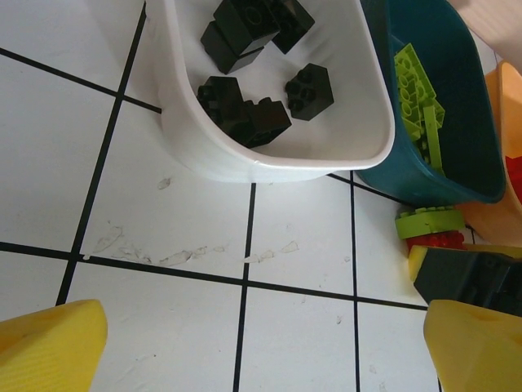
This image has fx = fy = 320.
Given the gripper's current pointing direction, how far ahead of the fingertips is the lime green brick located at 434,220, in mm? approx. 181 millimetres
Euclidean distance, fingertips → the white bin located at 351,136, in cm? approx. 19.3 centimetres
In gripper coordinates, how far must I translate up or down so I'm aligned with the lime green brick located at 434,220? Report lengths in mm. down by 73 millimetres
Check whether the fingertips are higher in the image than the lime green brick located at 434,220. no
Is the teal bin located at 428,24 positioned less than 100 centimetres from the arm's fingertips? yes
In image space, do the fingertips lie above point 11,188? no
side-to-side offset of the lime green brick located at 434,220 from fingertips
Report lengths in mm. right by 154 millimetres
